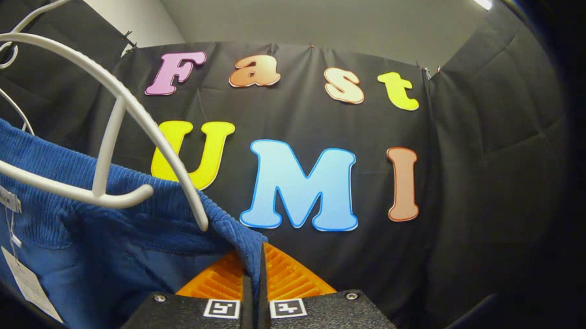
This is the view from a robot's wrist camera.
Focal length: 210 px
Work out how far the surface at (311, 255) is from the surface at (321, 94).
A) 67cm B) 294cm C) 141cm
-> A
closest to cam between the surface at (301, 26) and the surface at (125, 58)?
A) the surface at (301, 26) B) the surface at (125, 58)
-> B
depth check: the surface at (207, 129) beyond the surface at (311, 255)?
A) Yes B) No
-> A
